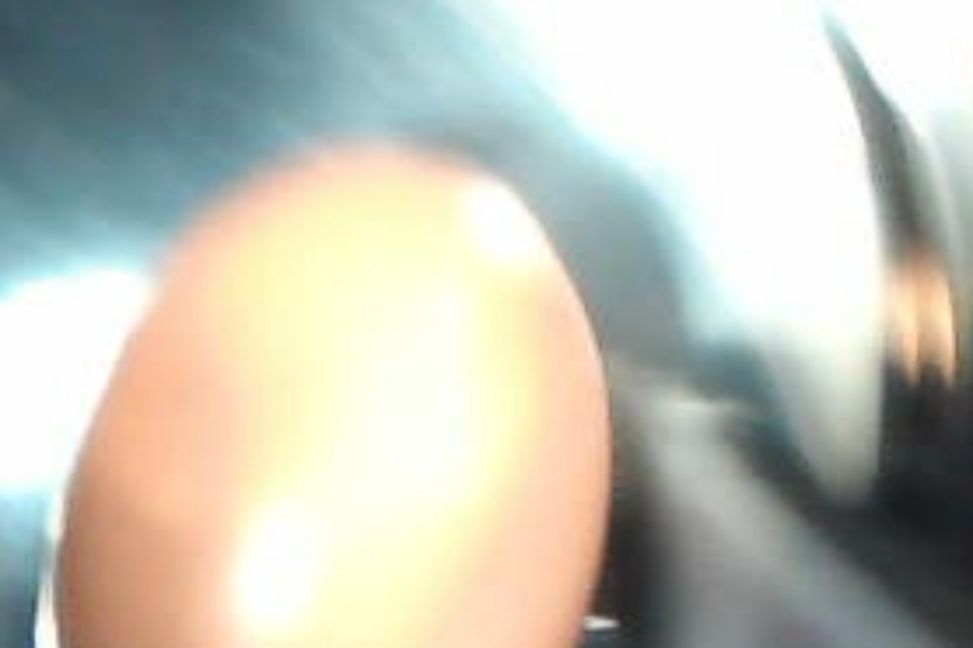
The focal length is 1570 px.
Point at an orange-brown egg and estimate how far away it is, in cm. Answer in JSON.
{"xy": [334, 523], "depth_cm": 12.8}
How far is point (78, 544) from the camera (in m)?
0.131
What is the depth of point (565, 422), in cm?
13.9
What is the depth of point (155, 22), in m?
0.194
